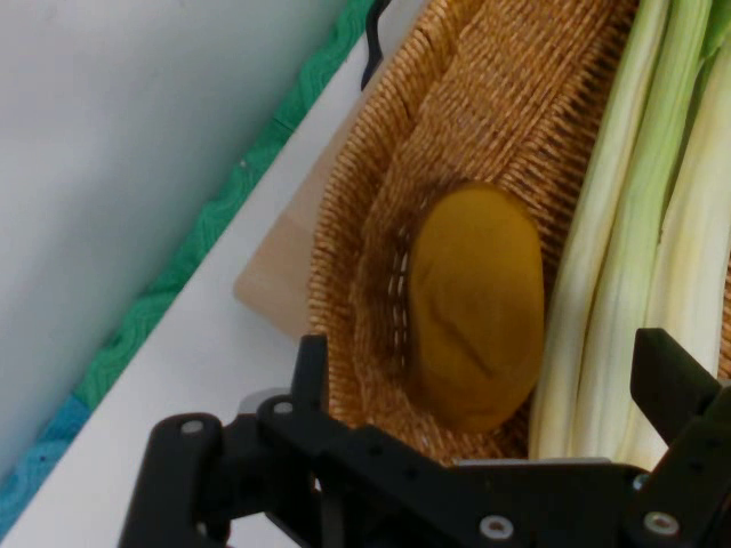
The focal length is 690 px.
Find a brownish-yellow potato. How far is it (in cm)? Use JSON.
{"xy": [474, 303], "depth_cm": 23.7}
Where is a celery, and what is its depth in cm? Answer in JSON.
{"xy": [640, 228], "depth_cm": 24.6}
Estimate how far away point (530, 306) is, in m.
0.235
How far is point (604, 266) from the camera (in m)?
0.250
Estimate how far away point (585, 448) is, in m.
0.233
